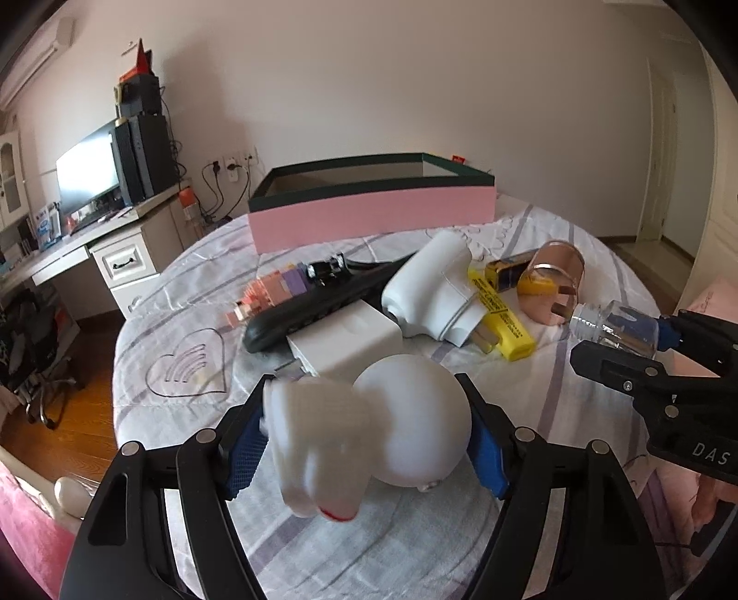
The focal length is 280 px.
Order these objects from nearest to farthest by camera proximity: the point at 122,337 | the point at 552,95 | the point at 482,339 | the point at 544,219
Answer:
the point at 482,339 < the point at 122,337 < the point at 544,219 < the point at 552,95

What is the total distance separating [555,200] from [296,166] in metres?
1.920

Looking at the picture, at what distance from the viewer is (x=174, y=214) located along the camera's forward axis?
0.975m

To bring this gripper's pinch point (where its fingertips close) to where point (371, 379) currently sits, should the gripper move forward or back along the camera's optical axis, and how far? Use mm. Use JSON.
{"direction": "back", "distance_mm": 47}

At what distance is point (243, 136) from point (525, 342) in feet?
4.618

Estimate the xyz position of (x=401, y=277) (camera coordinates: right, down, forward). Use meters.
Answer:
(0.021, -0.014, 0.149)

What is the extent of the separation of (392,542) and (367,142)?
1442 millimetres

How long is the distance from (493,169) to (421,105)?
0.569m

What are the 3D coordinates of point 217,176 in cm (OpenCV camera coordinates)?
(-70.1, -62.1, 115.9)

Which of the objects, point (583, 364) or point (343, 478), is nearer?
point (343, 478)

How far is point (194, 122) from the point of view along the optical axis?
0.982 metres

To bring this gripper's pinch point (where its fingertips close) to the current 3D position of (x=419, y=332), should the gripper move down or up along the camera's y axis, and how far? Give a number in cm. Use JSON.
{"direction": "up", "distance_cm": 1.9}

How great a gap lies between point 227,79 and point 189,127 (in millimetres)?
295

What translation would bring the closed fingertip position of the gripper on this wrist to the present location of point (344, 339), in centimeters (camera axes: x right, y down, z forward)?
(-0.8, -1.7, 1.2)

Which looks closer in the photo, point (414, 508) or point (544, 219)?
point (414, 508)

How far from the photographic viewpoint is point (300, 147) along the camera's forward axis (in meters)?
1.180

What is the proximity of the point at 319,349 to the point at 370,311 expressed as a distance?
0.036m

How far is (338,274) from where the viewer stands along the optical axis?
15.9 cm

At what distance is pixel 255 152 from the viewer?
3.768 ft

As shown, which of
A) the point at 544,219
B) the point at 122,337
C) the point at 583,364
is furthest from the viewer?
the point at 544,219

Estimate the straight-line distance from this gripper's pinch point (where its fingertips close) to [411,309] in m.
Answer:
0.043

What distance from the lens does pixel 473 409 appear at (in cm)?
8.5

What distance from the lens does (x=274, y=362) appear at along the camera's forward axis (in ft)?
0.508

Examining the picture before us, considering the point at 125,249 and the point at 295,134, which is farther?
the point at 295,134

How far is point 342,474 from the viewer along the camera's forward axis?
6.7 cm

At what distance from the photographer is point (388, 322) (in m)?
0.149

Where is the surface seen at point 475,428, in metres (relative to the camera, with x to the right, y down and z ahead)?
(0.037, 0.041, 0.081)
